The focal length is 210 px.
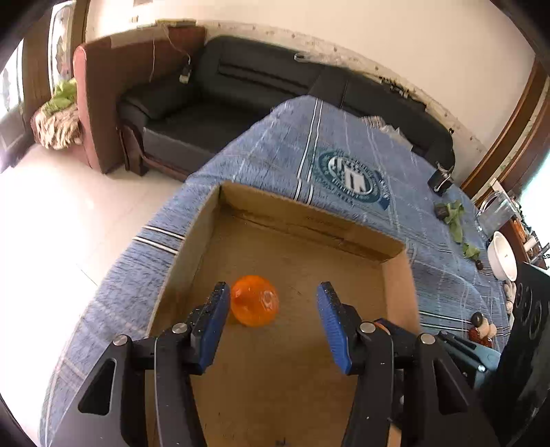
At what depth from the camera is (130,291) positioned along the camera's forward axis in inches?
5.18

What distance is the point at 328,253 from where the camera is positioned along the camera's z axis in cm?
20.8

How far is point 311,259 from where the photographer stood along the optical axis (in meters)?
0.199

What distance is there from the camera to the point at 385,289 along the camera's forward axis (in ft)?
0.664

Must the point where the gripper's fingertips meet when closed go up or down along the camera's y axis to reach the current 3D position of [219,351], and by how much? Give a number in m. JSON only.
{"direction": "down", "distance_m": 0.051}

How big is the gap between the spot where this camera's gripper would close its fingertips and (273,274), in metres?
0.049

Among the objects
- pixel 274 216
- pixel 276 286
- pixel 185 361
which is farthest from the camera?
pixel 274 216

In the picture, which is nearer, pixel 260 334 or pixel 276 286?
pixel 260 334

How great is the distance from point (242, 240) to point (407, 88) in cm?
154.0

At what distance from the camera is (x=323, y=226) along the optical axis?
0.649ft

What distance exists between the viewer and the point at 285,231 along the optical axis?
0.672 ft

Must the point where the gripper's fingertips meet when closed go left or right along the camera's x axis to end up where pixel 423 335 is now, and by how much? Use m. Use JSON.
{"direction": "right", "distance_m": 0.062}

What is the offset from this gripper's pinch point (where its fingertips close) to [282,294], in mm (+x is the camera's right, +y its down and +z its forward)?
(7, 18, 40)

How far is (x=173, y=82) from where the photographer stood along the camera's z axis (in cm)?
96.1

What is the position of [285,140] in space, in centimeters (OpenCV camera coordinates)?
(1.8, -14.6, 31.7)

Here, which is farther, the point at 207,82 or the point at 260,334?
the point at 207,82

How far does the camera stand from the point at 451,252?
28.4 cm

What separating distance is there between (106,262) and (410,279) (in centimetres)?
117.4

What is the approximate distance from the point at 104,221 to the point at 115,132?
562 millimetres

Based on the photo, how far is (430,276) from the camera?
22.9 cm

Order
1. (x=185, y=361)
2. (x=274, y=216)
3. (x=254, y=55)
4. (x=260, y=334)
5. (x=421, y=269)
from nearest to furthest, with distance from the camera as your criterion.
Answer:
(x=185, y=361), (x=260, y=334), (x=274, y=216), (x=421, y=269), (x=254, y=55)

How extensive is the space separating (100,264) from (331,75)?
1.616 metres

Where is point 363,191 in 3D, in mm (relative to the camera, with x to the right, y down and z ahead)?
(140, -63, 306)

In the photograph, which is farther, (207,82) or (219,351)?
(207,82)

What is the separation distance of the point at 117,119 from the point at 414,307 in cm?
148.5

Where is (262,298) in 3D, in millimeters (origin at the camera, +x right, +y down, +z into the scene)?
(-8, 43, 131)

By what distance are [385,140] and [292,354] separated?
58.3 cm
